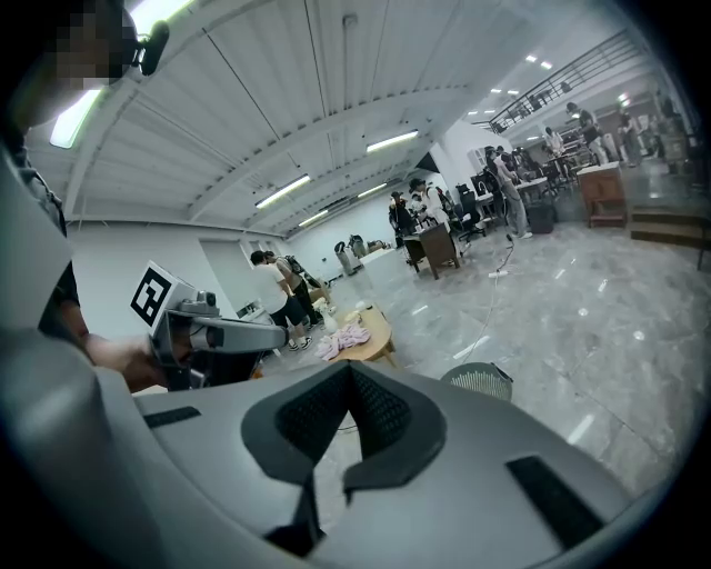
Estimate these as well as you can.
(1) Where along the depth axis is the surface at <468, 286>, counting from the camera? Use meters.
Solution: approximately 1.83 m
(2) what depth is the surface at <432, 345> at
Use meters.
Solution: approximately 1.32 m
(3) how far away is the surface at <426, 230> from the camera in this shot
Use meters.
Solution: approximately 2.29 m
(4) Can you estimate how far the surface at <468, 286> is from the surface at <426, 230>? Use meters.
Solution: approximately 0.98 m
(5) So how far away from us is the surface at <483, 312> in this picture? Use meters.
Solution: approximately 1.30 m
